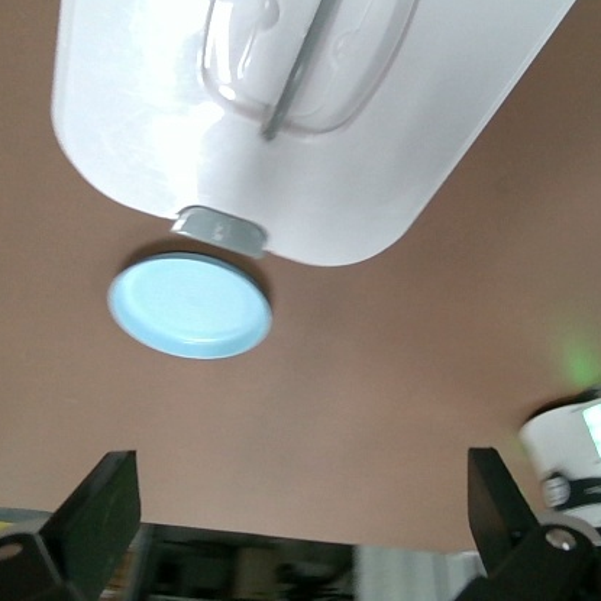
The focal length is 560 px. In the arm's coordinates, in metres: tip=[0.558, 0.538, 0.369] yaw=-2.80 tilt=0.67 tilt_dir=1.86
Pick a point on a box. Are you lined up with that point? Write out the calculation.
Box: pixel (309, 52)
Where the gripper would land if lowered straight down: (330, 91)
Offset right in the picture ≈ -0.011 m
Offset up in the picture ≈ 0.023 m
Picture right, in the arm's axes = (cos(yaw), sin(yaw)) = (cos(-2.80), sin(-2.80)) = (-0.942, -0.335)
Picture up, in the arm's axes = (-sin(yaw), cos(yaw)) = (0.335, -0.942)
Move = offset right × picture right + offset up × picture up = -0.011 × (-0.942, -0.335) + 0.023 × (0.335, -0.942) = (0.018, -0.018) m
Goal = tip + move = (0.558, 0.538) + (0.018, -0.018) = (0.576, 0.520) m
Distance to move = √(0.018² + (-0.018)²) = 0.025 m
Lined up (within 0.02 m)? 0.025 ≥ 0.02, so no
